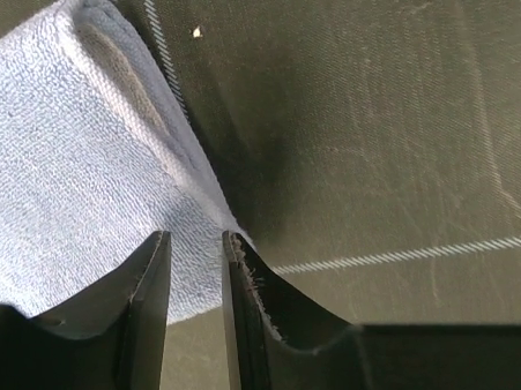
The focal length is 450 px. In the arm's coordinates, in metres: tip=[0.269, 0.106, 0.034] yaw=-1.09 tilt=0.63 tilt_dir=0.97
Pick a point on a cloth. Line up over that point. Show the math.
Cloth: at (58, 154)
Spot straight below the gripper: (199, 239)
Gap right in the picture ≈ -0.049 m
Gap up in the picture ≈ 0.027 m
Picture right, in the arm's axes = (cos(yaw), sin(yaw)) = (cos(-1.09), sin(-1.09)) = (0.462, -0.887)
Picture up, in the arm's axes = (-sin(yaw), cos(yaw)) = (0.887, 0.462)
Move = gap right × picture right + gap up × picture up = -0.049 × (0.462, -0.887) + 0.027 × (0.887, 0.462) = (0.001, 0.056) m
Goal = tip + move = (0.269, 0.106) + (0.001, 0.056) = (0.270, 0.162) m
Length of the move = √(0.001² + 0.056²) = 0.056 m
Lined up to begin with (within 0.02 m)? 0.056 ≥ 0.02, so no
